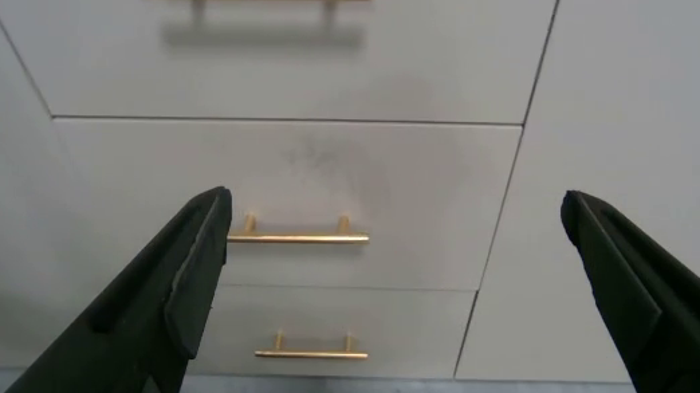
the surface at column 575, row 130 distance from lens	14.8 in
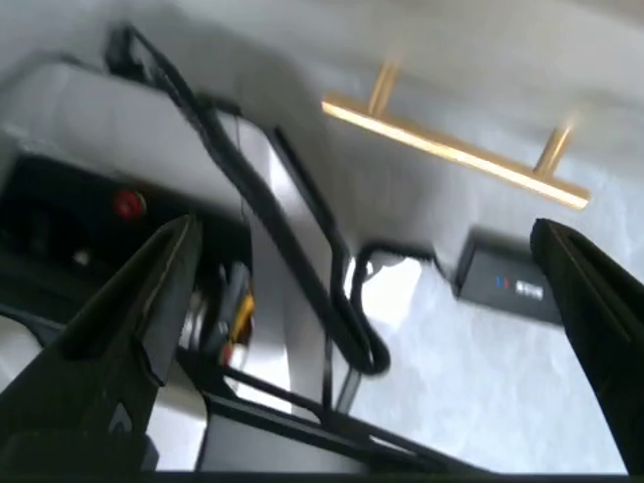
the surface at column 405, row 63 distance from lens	25.2 in
